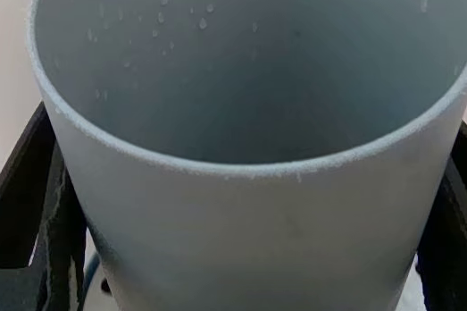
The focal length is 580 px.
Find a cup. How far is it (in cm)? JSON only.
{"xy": [255, 147], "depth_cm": 15.0}
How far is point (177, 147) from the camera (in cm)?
14.3
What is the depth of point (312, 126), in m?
0.140
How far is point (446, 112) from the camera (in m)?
0.068
